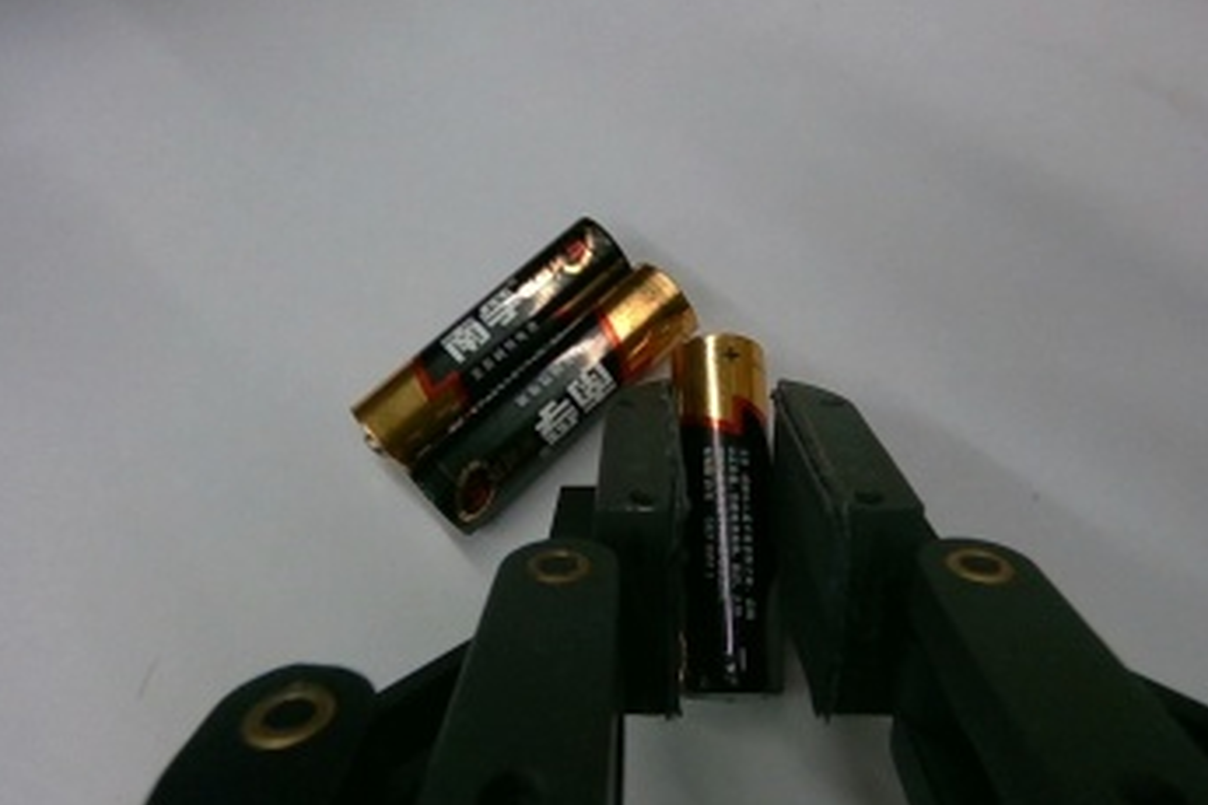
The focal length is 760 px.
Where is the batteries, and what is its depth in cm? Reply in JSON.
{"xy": [516, 390], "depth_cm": 11.5}
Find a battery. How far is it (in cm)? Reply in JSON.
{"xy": [726, 488], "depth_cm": 8.9}
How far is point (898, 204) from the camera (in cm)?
13.1
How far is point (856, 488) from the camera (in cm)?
7.3
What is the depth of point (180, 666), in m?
0.113
